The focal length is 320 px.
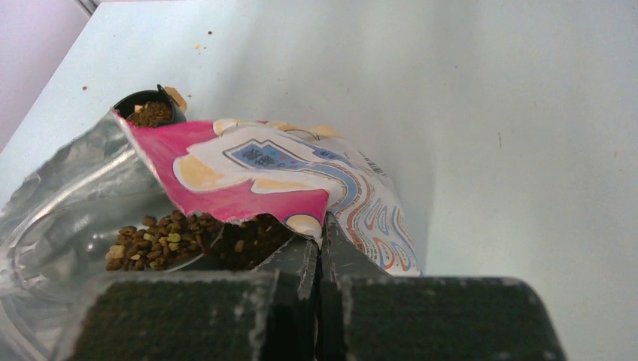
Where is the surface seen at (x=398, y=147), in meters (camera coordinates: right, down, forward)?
(0.112, -0.051, 0.475)

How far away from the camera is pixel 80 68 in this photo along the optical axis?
0.668 metres

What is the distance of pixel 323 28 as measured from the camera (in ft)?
1.990

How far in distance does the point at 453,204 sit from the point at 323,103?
256mm

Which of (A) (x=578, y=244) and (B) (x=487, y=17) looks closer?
(A) (x=578, y=244)

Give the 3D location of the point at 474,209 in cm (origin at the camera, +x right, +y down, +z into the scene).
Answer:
(19.8, 3.6, 41.9)

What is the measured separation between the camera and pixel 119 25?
2.339 ft

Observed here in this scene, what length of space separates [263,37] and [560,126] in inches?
20.48

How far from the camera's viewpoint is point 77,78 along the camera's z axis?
0.657 metres

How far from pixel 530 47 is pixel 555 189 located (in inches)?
9.89

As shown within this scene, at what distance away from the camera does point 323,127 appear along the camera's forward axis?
1.617 feet

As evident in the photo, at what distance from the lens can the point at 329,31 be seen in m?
0.600

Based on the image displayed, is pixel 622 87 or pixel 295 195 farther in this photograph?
pixel 622 87

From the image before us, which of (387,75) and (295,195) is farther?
(387,75)

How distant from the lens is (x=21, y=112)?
0.664m

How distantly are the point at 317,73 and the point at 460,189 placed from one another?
304 millimetres

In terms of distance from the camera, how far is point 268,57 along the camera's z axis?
0.596 m
